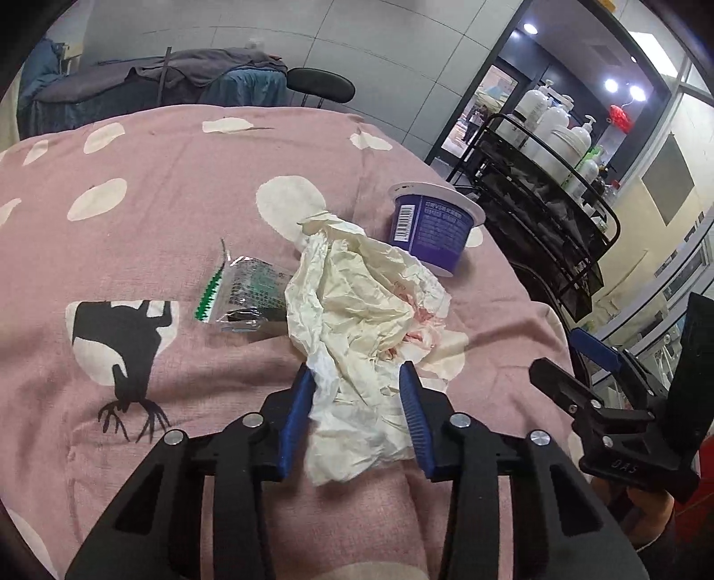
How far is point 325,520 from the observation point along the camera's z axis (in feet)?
0.278

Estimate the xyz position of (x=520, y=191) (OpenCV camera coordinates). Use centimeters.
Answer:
(44.2, -29.4, 60.9)

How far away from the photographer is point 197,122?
0.836 feet

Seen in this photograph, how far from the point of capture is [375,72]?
906mm

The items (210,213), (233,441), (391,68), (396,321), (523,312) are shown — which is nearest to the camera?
(233,441)

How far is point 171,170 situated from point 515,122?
0.752 metres

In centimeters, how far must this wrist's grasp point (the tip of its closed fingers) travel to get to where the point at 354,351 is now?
1.0

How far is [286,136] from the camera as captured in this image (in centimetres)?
28.1

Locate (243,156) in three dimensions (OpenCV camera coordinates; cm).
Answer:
(-11.6, -14.5, 23.4)

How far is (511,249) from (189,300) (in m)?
0.806

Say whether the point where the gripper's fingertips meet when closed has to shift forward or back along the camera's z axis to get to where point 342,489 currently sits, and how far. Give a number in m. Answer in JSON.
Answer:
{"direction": "back", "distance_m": 0.034}

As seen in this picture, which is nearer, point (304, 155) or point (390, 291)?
point (390, 291)

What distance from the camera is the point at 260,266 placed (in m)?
0.153

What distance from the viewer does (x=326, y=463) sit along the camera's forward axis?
0.094m

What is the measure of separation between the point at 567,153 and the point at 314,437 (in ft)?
2.669

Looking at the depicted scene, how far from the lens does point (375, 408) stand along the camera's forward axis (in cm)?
11.5

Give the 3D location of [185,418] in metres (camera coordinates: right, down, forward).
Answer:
(-0.076, 0.052, 0.095)

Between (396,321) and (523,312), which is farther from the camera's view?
(523,312)

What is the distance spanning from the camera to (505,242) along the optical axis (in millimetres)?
708

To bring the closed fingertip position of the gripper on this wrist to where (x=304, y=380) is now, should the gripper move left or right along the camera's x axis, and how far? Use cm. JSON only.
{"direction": "left", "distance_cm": 2.1}

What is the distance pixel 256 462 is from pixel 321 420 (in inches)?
1.63

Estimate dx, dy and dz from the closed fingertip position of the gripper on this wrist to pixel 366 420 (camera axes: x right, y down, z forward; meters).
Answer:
(0.004, 0.016, -0.024)

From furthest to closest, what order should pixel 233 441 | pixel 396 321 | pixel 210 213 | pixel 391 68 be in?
pixel 391 68 → pixel 210 213 → pixel 396 321 → pixel 233 441

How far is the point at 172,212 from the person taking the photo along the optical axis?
0.547ft

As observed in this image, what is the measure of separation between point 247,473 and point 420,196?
21.5cm

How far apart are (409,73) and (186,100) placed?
3.015ft

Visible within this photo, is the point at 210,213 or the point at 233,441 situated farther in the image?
the point at 210,213
